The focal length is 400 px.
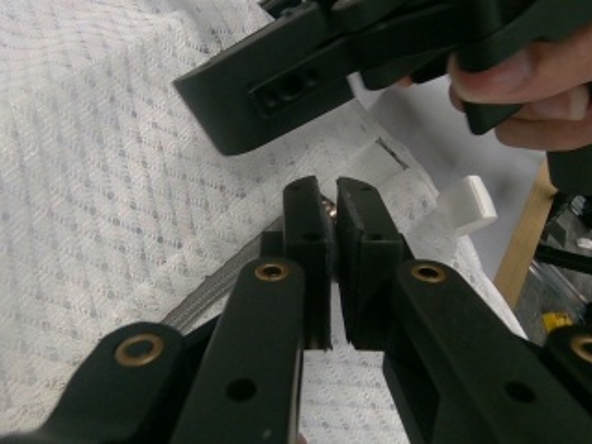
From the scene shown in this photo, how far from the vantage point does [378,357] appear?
5.62 inches

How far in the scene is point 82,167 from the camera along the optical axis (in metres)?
0.124

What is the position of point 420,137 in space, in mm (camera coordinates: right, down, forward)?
(64, -43, 205)

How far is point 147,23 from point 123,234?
0.275 ft

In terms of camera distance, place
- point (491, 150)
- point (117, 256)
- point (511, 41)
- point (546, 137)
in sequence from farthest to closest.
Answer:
point (491, 150), point (546, 137), point (117, 256), point (511, 41)

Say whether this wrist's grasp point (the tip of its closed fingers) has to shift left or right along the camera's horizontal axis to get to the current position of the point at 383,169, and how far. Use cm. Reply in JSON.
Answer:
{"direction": "right", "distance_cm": 2.7}

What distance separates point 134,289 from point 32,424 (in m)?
0.040

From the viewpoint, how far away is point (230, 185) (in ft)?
0.473

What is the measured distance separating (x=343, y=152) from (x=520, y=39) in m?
0.082

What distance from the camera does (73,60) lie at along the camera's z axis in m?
0.134

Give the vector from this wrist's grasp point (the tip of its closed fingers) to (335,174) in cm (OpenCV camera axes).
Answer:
(0.5, -2.1, 5.2)

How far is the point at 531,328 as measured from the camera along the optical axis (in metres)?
1.163

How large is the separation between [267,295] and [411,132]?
6.32 inches

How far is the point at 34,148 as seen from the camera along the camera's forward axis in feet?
0.392

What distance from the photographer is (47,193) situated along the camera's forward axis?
0.385 ft

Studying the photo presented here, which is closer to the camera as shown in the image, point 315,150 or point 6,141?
point 6,141

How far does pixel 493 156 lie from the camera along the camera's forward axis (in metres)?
0.229

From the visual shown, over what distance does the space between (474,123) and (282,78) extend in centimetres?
7.3

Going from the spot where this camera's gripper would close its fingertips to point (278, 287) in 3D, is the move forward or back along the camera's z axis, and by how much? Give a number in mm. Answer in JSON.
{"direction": "back", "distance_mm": 41}

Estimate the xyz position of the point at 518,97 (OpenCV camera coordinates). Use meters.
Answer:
(0.064, -0.036, 0.114)

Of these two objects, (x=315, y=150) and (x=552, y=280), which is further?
(x=552, y=280)

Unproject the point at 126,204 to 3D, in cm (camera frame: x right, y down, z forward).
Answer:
(-5.3, -0.6, 12.7)

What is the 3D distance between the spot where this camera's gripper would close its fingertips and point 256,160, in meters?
0.054

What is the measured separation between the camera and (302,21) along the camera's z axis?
0.100m

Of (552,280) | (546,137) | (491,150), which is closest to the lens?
(546,137)

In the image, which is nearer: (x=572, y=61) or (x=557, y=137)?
(x=572, y=61)

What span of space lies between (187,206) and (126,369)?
8.6 centimetres
